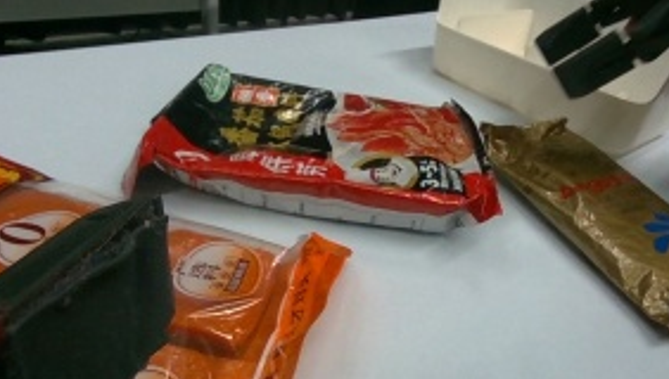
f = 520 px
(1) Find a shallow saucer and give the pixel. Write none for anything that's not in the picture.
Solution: none
